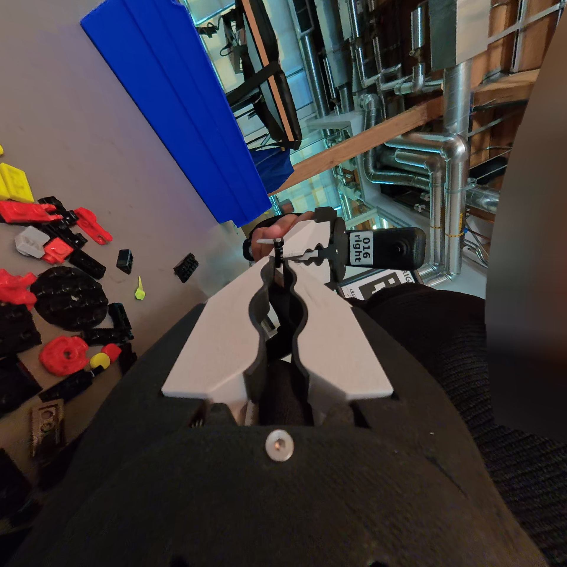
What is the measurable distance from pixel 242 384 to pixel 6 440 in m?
0.078

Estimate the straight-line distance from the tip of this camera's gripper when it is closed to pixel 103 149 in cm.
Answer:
17.3

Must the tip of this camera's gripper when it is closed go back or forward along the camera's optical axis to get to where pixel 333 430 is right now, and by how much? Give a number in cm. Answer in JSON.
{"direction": "back", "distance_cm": 10.0}

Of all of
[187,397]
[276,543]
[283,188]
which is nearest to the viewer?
[276,543]

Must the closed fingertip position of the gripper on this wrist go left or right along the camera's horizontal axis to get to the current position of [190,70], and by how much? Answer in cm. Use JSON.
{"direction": "left", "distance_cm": 10.6}

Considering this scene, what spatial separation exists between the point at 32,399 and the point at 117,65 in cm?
34.3

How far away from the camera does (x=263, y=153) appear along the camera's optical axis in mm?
1730

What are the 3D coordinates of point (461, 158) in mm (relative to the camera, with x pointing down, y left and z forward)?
(-1174, -1670, 2233)

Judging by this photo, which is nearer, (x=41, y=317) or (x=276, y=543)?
(x=276, y=543)

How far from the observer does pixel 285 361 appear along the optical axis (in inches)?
14.40

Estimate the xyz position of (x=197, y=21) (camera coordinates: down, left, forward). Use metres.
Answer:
(-5.246, 1.721, 4.756)

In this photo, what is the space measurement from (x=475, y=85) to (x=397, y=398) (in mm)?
3639

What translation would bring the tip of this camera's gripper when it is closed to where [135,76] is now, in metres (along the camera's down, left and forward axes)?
(-0.220, 0.167, 0.117)

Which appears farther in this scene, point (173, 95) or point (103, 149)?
point (173, 95)

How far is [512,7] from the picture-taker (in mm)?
2129

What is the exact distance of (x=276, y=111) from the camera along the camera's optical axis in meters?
1.408

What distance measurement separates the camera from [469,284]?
279.8cm

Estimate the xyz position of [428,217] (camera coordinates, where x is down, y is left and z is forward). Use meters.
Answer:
(-0.905, -1.990, 3.275)

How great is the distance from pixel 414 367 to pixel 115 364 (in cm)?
13.5

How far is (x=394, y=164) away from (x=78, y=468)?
405.9 centimetres

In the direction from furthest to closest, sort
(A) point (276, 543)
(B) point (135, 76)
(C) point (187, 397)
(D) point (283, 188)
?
(D) point (283, 188), (B) point (135, 76), (C) point (187, 397), (A) point (276, 543)

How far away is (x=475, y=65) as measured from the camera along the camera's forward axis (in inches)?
91.53

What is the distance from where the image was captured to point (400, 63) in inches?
122.69

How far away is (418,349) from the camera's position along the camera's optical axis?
0.272 metres

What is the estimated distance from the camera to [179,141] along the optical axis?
1.064ft

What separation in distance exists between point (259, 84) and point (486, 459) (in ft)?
5.535

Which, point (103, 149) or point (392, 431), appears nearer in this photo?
point (392, 431)
